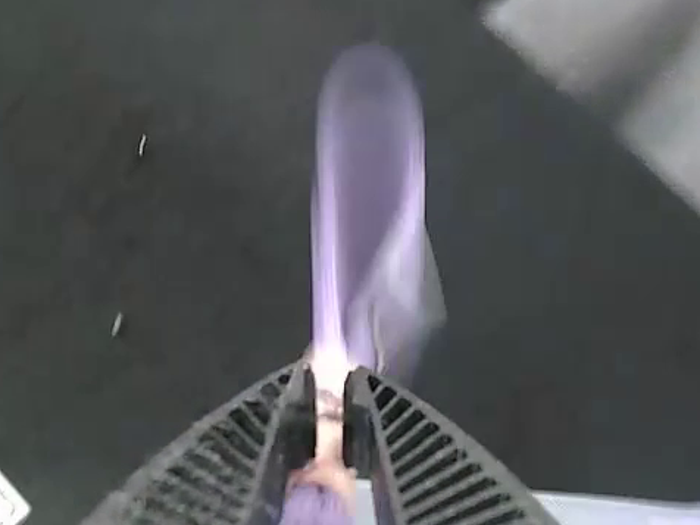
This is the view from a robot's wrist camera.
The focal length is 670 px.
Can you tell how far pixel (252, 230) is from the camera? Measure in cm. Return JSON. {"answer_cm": 37.2}
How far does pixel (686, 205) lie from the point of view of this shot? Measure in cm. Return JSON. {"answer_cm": 41.2}
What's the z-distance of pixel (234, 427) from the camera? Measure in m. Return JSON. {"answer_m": 0.108}
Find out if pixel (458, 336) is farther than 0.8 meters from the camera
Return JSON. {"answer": false}
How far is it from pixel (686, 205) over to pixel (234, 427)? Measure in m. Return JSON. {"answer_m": 0.386}
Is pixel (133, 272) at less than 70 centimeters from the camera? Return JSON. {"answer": true}
